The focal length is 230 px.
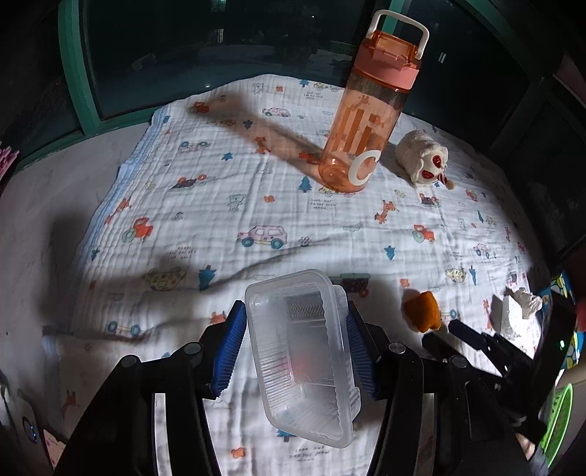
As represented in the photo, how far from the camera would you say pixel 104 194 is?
0.800 ft

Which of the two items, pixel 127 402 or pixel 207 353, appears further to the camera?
pixel 207 353

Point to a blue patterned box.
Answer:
(564, 289)

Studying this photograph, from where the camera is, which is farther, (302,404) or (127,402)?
(302,404)

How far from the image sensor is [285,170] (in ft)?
0.988

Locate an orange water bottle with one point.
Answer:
[363, 125]

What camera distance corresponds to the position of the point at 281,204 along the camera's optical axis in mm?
271

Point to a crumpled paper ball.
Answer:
(526, 302)

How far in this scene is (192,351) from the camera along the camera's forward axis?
7.2 centimetres

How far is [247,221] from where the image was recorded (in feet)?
0.822

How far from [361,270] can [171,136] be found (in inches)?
14.34

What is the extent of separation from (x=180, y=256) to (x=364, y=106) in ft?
0.816

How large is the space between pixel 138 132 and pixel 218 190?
26.4 centimetres

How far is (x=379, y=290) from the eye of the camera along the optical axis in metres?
0.233

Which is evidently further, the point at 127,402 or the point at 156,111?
the point at 156,111

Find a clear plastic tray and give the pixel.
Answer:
(300, 352)

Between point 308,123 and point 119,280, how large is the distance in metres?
0.395

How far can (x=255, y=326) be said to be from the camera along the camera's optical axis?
0.119 metres

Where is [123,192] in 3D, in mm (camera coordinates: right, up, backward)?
(-239, 80, -246)

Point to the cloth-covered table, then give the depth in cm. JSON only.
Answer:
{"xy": [220, 205], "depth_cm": 25.7}

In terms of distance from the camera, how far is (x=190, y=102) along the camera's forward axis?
1.126ft

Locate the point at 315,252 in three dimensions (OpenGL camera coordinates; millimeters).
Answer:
(24, -4, -242)

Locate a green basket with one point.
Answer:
(559,417)
